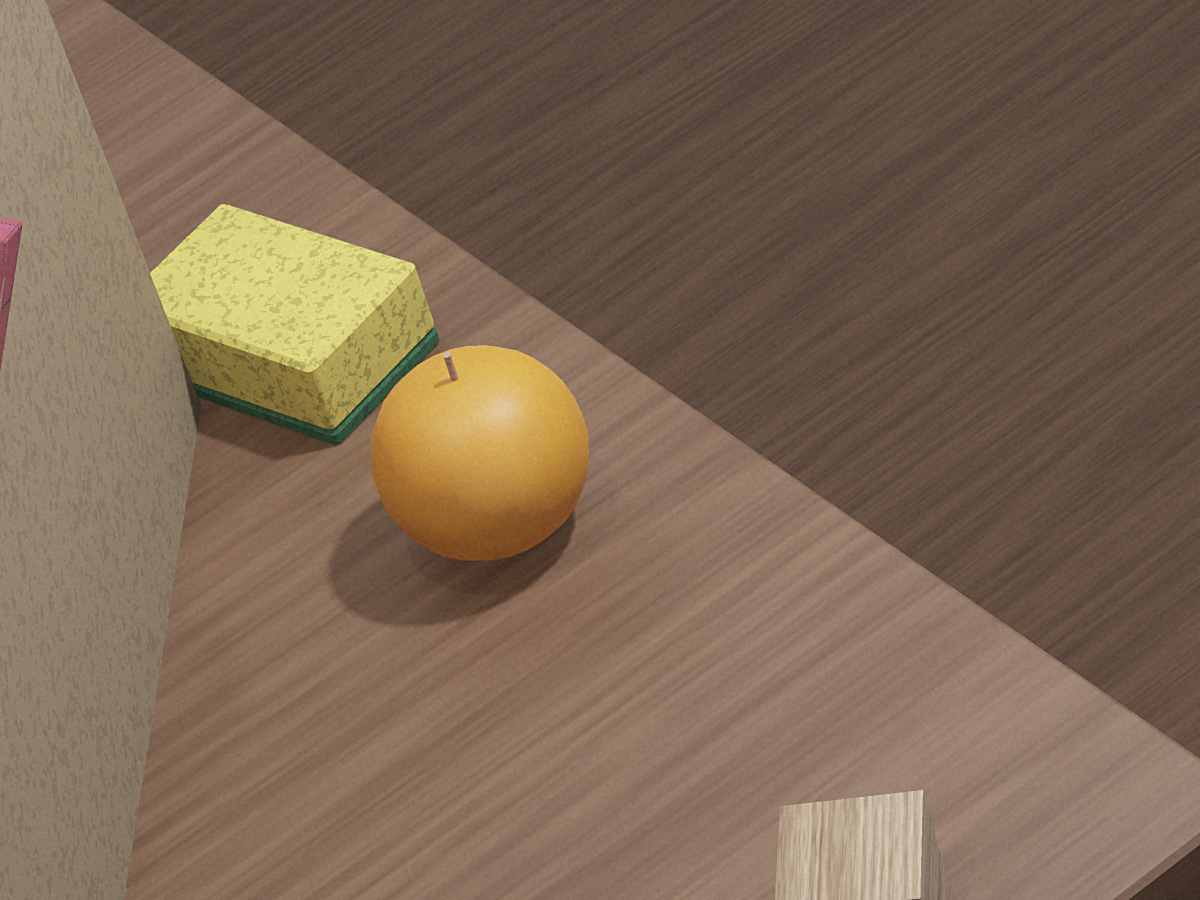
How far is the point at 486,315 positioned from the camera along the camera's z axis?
1649 millimetres

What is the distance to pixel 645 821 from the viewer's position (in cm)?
145.3

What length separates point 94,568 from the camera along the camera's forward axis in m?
1.50

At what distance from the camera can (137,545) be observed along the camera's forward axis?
155.0 centimetres

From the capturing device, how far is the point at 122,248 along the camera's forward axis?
158.2 centimetres

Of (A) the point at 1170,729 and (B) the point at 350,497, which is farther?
(A) the point at 1170,729

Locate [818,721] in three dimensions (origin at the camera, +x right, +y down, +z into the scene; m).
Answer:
(0.066, 0.082, 1.467)

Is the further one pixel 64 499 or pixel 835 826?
pixel 64 499

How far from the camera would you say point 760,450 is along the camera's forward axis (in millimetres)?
2819

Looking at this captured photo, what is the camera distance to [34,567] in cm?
144.0

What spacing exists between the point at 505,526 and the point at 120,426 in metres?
0.13

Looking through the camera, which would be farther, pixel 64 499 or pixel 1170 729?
pixel 1170 729

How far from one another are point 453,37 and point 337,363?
1.61 metres

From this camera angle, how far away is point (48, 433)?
1.47m

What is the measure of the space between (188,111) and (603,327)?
116.9 cm

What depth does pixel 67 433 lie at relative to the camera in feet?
4.90

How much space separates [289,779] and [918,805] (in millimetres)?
227

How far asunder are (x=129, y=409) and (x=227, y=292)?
0.279ft

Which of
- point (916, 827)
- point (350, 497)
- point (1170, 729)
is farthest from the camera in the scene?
point (1170, 729)

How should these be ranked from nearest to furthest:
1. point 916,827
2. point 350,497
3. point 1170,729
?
point 916,827 < point 350,497 < point 1170,729

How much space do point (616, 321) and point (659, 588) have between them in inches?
55.70

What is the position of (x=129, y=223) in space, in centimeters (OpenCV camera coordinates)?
(-15.5, -7.5, 159.4)

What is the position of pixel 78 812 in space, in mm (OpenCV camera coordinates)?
(-156, 108, 1448)
